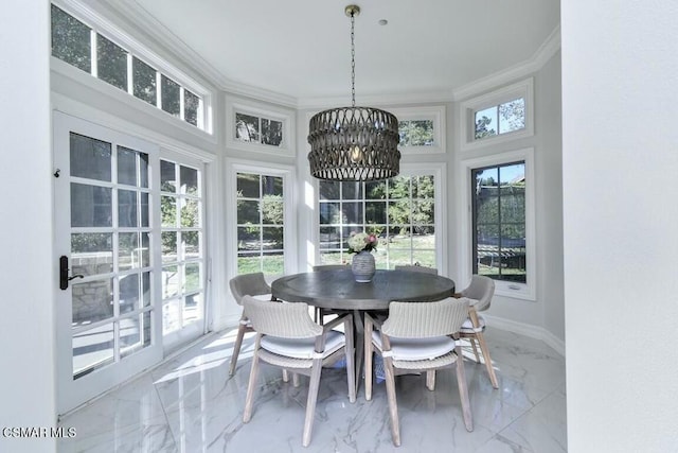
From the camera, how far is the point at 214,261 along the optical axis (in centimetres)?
371

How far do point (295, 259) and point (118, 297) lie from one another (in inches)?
86.1

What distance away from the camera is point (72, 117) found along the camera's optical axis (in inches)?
84.2

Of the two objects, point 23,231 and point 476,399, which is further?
point 476,399

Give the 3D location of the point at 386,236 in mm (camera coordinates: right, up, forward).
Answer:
(643, -130, 4379)

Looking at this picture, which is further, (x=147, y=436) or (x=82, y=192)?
(x=82, y=192)

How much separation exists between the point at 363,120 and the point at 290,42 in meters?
1.32

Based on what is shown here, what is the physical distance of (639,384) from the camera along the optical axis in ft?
1.72

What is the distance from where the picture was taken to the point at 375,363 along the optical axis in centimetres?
259

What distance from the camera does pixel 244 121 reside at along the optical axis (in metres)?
4.09

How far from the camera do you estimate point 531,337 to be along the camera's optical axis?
11.2ft

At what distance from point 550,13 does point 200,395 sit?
406 centimetres

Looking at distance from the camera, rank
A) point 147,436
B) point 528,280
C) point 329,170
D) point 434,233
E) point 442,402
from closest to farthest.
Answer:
point 147,436, point 442,402, point 329,170, point 528,280, point 434,233

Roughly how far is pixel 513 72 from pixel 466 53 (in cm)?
71

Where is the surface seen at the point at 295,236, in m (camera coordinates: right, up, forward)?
(-0.60, -0.13, 4.36)

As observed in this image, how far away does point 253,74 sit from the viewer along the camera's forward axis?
371cm

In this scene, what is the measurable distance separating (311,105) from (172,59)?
5.87 feet

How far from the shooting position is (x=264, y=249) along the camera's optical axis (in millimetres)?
4215

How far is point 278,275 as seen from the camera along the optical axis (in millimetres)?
4281

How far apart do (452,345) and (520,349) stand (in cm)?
166

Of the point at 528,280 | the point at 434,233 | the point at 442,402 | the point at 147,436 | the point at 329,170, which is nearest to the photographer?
the point at 147,436

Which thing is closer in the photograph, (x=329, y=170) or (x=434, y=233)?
(x=329, y=170)

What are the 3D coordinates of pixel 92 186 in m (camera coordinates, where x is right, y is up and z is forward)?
(-1.77, 0.29, 2.31)
